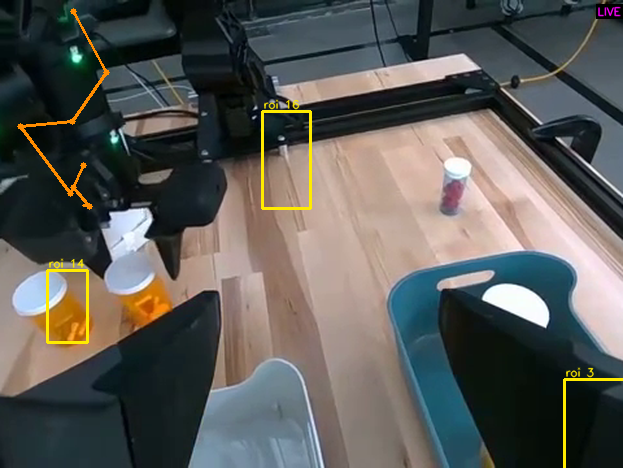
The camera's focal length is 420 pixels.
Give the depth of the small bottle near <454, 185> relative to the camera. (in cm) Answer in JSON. {"answer_cm": 45}
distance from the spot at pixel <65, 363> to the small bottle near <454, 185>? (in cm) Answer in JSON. {"answer_cm": 42}
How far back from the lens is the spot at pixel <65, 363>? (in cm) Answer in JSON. {"answer_cm": 38}
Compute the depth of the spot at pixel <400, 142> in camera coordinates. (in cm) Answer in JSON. {"answer_cm": 58}
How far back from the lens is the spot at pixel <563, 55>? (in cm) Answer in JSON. {"answer_cm": 248}
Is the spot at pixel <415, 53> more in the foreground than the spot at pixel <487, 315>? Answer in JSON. {"answer": false}
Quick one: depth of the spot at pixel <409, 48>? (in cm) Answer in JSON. {"answer_cm": 266}
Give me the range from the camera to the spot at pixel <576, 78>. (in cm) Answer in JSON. {"answer_cm": 229}
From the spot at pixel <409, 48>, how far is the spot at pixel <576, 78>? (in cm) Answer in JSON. {"answer_cm": 95}
